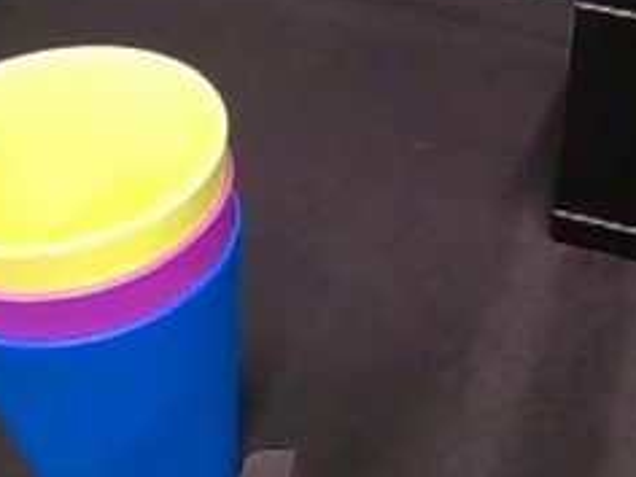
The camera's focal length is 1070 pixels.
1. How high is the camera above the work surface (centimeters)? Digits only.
22.7
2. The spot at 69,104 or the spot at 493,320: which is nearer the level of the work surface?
spot at 493,320
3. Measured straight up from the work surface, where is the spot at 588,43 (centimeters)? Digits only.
7.4
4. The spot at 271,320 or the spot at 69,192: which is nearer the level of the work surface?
spot at 271,320
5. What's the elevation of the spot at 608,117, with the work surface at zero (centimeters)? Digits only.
5.1
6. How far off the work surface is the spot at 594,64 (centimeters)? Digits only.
6.8
